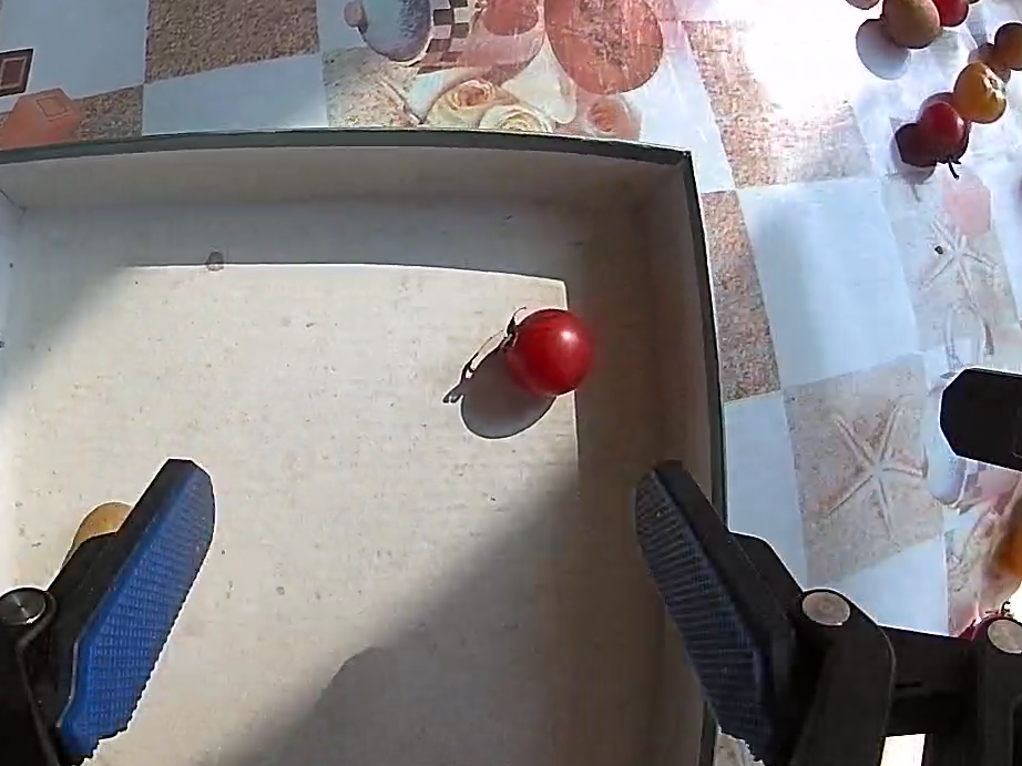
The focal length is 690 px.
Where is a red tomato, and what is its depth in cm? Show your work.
Pixel: (548, 350)
Opposite edges: (550, 308), (550, 397)
Span in pixels = 397 − 308 = 89 px
Actual span ≈ 2.3 cm
Distance = focal length × actual span / span in pixels = 690 × 2.3 / 89 = 17.8 cm
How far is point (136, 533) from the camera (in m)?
0.088
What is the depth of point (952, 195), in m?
0.207
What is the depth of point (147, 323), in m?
0.190
